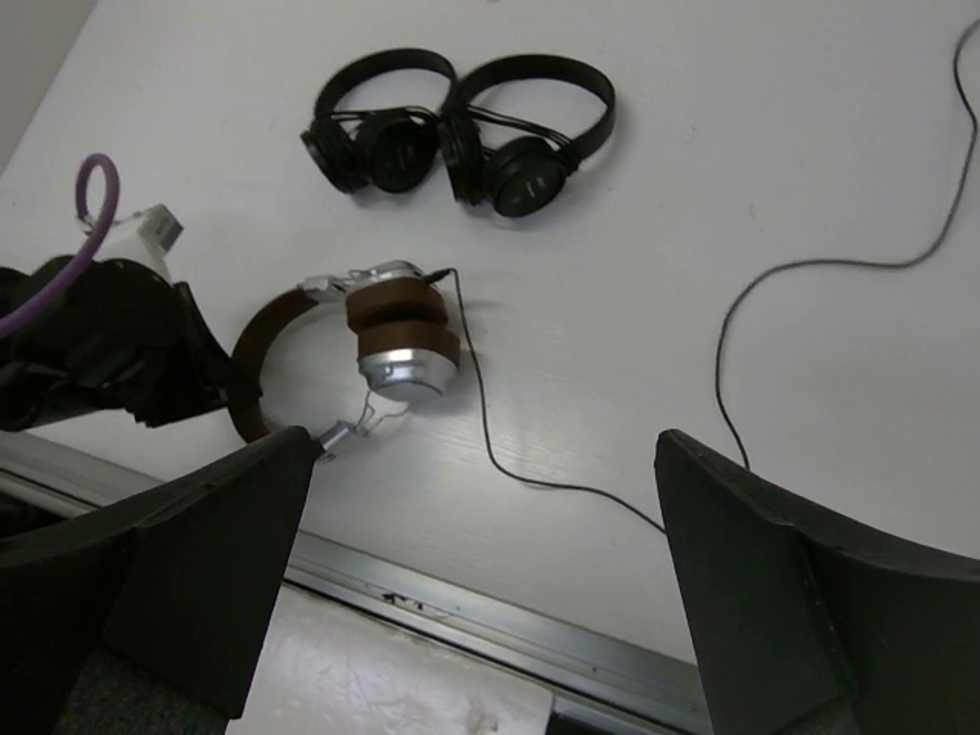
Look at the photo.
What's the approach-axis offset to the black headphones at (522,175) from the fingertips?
Roughly 33.5 cm.
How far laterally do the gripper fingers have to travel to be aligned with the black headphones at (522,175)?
1.9 cm to the right.
